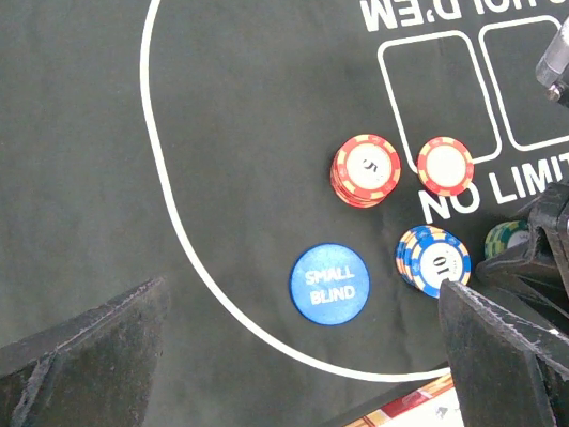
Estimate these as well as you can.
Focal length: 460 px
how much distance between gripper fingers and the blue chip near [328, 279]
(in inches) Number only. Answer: 5.1
